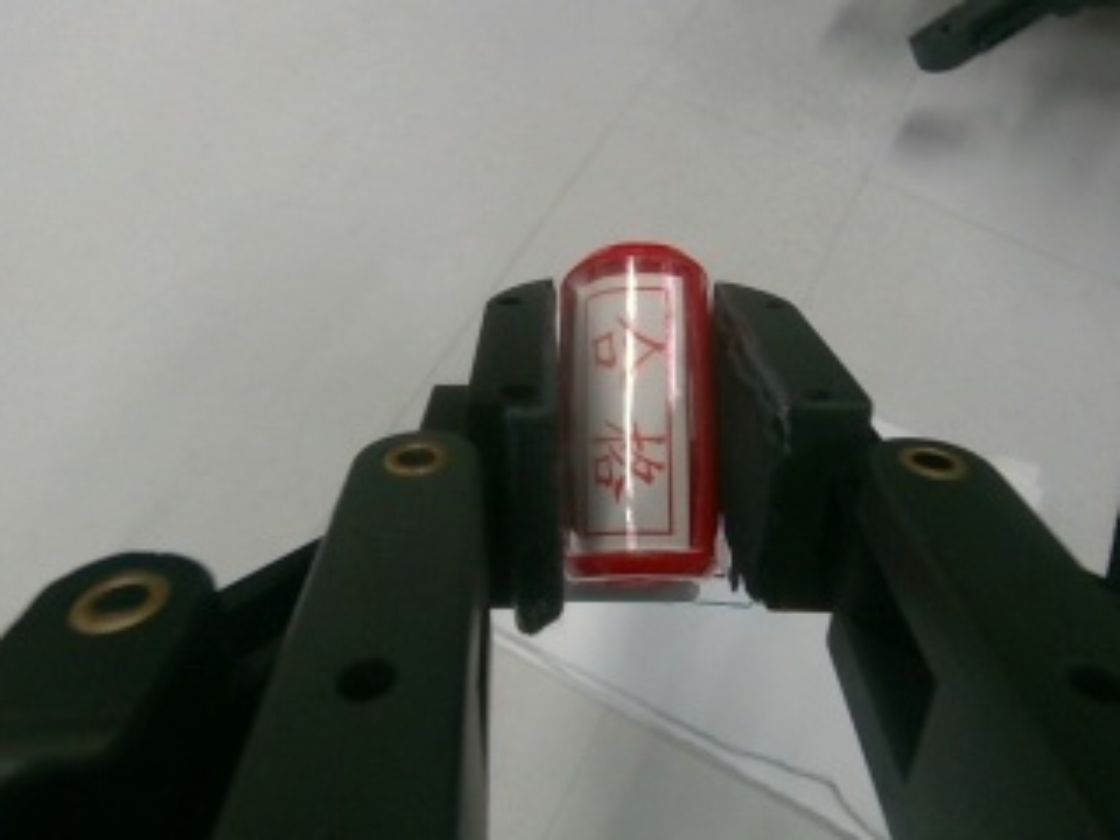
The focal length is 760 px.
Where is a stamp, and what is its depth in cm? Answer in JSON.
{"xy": [635, 428], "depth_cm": 10.3}
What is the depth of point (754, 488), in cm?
9.1
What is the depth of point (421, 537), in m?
0.068
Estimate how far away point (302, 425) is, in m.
0.225
